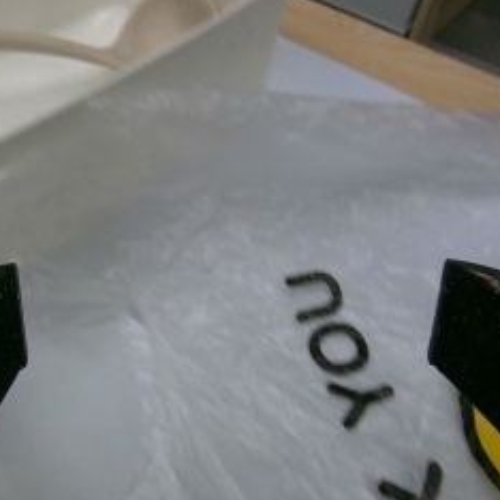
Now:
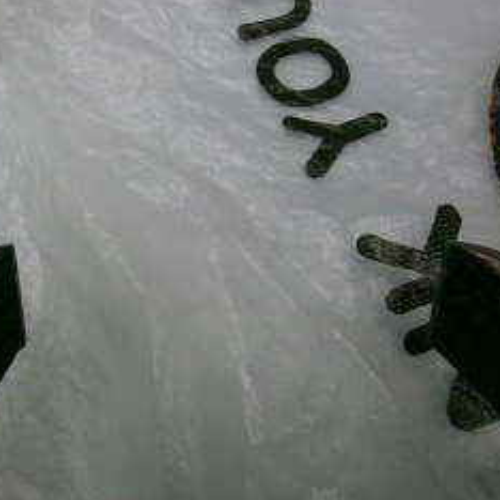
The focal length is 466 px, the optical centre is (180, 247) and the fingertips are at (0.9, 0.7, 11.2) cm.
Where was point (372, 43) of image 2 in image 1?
[383, 330]
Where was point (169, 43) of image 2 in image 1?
[252, 322]
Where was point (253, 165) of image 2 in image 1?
[309, 422]
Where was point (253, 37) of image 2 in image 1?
[305, 319]
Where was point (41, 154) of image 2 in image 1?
[177, 408]
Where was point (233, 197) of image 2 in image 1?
[298, 447]
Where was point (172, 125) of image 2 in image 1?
[255, 383]
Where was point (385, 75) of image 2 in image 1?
[391, 356]
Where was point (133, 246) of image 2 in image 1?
[242, 481]
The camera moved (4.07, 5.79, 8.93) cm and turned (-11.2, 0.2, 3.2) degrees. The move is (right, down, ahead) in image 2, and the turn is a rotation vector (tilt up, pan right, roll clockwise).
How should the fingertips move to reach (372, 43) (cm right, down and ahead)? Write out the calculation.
In image 1: (383, 330)
Lens distortion: small
Without the rotation = (383, 330) rotated by (11.2, -0.2, -3.2) degrees = (380, 227)
Shift in y = 227 − 43 = 184 px
Pixels from centre = 227 − 247 = -20 px
Depth = (focal length × move down − pixels from centre × move ahead) ÷ shift = (466 × 5.79 − (-20) × 8.93) ÷ 184 = (2698.14 − (-178.6)) ÷ 184 = 2876.74 ÷ 184 = 15.6 cm
Right of the camera = (x − centre x) × depth ÷ focal length = (372 − 180) × 15.6 ÷ 466 = 6.4 cm
Down from the camera = (y − centre y) × depth ÷ focal length = (43 − 247) × 15.6 ÷ 466 = -6.8 cm
From the fingertips = (right, down, depth) − fingertips = (6.4, -6.8, 15.6) − (0.9, 0.7, 11.2) = (5.5, -7.5, 4.4) cm
Between the fingers? no
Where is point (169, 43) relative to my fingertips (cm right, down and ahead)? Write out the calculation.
In image 1: (252, 322)
Lens distortion: small
Without the rotation = (252, 322) rotated by (11.2, -0.2, -3.2) degrees = (251, 226)
Shift in y = 226 − 43 = 183 px
Pixels from centre = 226 − 247 = -21 px
Depth = (focal length × move down − pixels from centre × move ahead) ÷ shift = (466 × 5.79 − (-21) × 8.93) ÷ 183 = (2698.14 − (-187.53)) ÷ 183 = 2885.67 ÷ 183 = 15.8 cm
Right of the camera = (x − centre x) × depth ÷ focal length = (169 − 180) × 15.8 ÷ 466 = -0.4 cm
Down from the camera = (y − centre y) × depth ÷ focal length = (43 − 247) × 15.8 ÷ 466 = -6.9 cm
From the fingertips = (right, down, depth) − fingertips = (-0.4, -6.9, 15.8) − (0.9, 0.7, 11.2) = (-1.3, -7.6, 4.6) cm
Between the fingers? no
